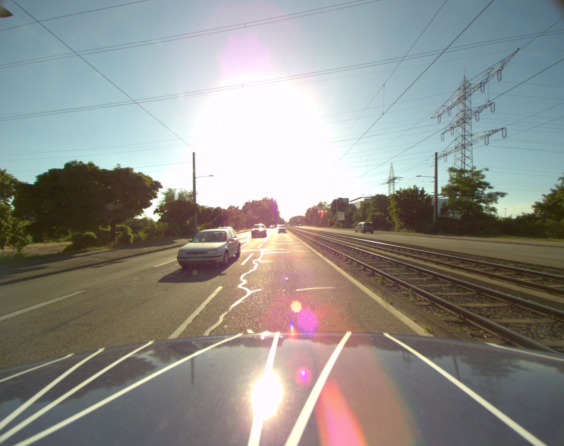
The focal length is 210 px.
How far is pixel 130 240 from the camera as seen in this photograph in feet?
129

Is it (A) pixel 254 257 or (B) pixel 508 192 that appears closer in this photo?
(A) pixel 254 257

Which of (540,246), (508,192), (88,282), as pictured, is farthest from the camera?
(508,192)

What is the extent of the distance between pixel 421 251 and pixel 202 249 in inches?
476

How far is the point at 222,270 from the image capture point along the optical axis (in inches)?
307

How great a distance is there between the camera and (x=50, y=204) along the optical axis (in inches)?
424

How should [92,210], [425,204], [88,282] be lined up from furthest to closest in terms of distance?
1. [425,204]
2. [92,210]
3. [88,282]

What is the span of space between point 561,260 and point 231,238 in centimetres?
1442

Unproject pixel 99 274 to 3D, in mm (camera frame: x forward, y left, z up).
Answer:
(7842, 6954, -1956)

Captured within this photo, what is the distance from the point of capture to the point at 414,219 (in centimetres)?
3604

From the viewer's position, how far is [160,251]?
45.6ft

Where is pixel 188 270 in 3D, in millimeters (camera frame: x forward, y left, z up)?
(7921, 3585, -1808)

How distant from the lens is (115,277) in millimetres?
7178

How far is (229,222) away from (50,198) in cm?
4074

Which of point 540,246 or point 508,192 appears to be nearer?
point 540,246

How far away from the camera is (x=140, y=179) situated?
13.6m

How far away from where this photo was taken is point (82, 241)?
31326 millimetres

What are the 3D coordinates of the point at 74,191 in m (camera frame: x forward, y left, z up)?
(11.97, 12.03, 1.79)

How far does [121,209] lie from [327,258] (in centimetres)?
1436

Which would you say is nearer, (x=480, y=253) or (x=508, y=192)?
(x=480, y=253)

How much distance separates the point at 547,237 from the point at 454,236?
260 inches

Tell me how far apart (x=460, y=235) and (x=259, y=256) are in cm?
2586

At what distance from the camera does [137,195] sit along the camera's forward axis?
14421 millimetres
